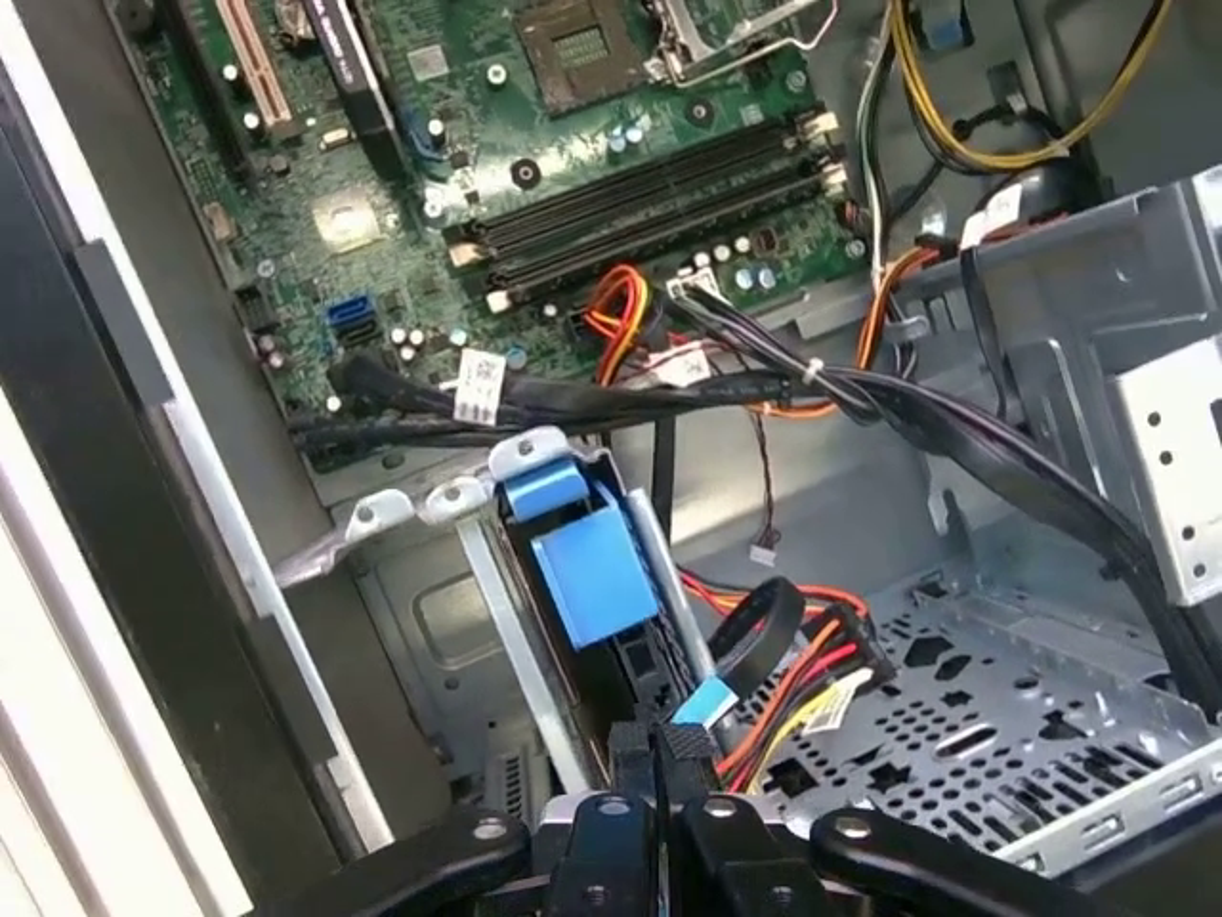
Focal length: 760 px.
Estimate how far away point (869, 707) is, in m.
0.273
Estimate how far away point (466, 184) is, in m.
0.291
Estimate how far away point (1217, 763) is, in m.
0.178
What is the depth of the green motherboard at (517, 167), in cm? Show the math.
Actual size ≈ 24.0 cm
Opposite edges: (199, 211), (833, 125)
Size in the image = √((833 − 199)² + (211 − 125)²) = 640 px
Distance from the camera = focal length × actual size ÷ size in the image = 760 × 24.0 ÷ 640 = 28.5 cm
